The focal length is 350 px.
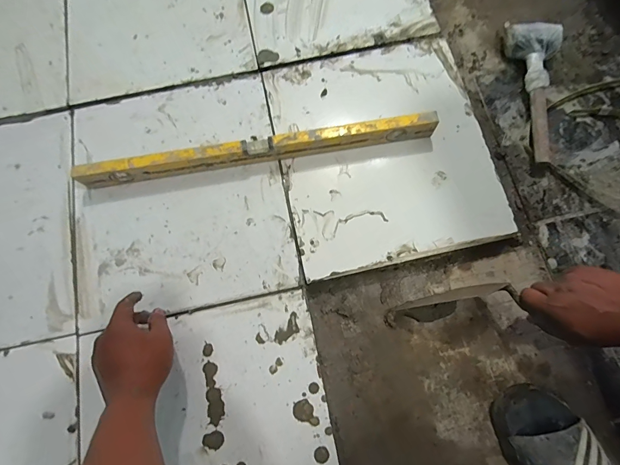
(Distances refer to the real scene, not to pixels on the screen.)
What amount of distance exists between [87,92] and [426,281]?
70.3 centimetres

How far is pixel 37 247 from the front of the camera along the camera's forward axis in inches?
23.35

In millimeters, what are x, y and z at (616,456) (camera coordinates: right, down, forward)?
(431, 315, 482)

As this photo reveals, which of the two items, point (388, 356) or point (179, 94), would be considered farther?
point (179, 94)

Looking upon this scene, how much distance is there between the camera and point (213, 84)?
25.76 inches

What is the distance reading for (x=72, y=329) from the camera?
1.827 feet

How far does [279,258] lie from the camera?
1.830ft

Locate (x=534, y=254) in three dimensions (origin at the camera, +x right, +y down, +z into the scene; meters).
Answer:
(0.373, 0.036, 0.569)

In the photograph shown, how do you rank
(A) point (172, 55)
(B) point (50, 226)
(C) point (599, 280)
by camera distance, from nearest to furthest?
(C) point (599, 280) < (B) point (50, 226) < (A) point (172, 55)

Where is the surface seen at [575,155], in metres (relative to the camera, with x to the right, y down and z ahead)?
(0.472, -0.137, 0.605)

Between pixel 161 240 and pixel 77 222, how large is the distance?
6.00 inches

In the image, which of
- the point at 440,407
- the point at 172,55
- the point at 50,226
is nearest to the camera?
the point at 440,407

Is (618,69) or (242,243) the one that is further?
(618,69)

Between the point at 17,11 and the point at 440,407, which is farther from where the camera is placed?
the point at 17,11

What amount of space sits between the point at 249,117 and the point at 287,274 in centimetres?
29.0

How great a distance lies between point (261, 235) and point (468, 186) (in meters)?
0.351

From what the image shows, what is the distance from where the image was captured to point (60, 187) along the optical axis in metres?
0.625

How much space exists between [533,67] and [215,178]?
0.602 m

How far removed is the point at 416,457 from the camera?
0.502 m

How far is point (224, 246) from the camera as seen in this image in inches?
22.44

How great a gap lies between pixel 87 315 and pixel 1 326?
5.65 inches

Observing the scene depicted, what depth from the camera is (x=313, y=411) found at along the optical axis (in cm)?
49.7

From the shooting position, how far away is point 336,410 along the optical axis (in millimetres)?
525
